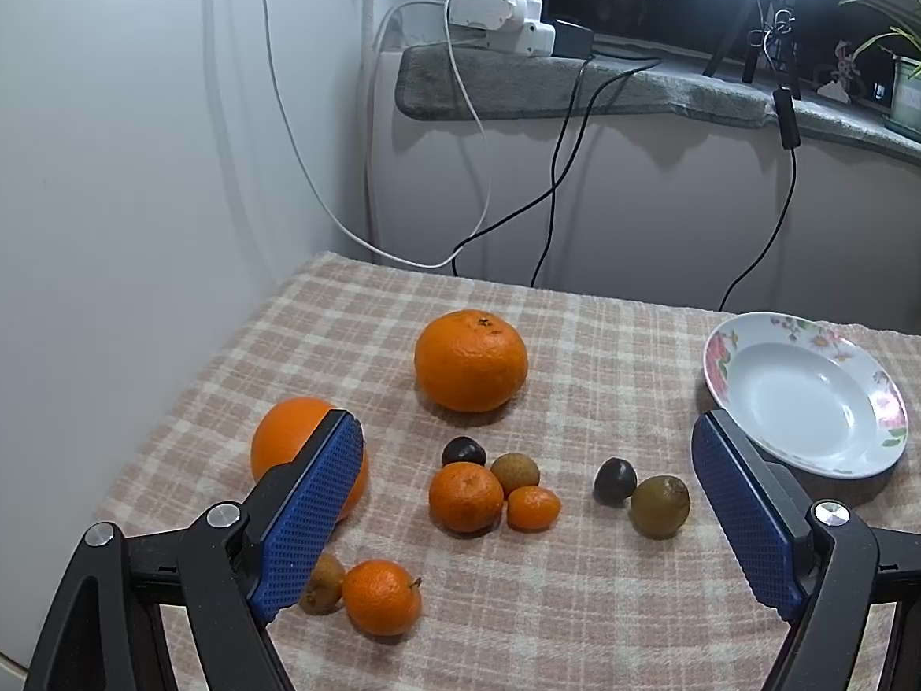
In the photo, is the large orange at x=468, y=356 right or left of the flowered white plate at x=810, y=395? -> left
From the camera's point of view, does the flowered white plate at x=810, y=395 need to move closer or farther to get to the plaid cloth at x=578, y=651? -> closer
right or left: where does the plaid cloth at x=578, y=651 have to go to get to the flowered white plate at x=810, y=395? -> right
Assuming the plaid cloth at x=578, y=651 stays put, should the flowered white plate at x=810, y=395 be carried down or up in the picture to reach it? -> down
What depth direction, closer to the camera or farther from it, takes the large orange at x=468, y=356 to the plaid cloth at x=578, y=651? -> closer
